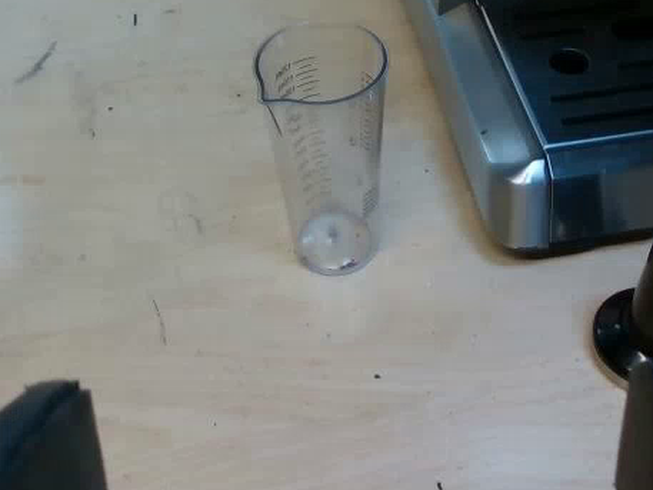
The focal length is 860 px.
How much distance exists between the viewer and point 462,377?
0.370 meters

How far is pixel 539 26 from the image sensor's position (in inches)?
16.88

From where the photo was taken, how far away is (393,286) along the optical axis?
402 mm

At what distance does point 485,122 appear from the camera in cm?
39.5

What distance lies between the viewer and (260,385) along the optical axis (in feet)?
1.226

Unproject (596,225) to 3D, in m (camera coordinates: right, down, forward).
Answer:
(0.121, -0.009, 0.389)

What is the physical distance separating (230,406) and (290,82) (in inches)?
5.48

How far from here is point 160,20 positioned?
0.539m

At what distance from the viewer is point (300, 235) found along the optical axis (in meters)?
0.400

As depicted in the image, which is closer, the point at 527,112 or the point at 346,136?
the point at 346,136

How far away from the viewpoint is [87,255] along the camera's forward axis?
0.424m

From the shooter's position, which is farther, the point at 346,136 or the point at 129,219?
the point at 129,219

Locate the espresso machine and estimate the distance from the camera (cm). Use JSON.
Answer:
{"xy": [606, 63], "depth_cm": 40.9}

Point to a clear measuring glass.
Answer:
[322,147]

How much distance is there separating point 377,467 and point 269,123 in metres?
0.145

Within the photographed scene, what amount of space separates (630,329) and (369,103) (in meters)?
0.143

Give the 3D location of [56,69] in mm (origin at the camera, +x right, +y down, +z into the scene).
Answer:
(-159, -104, 514)

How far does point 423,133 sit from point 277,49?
5.54 inches
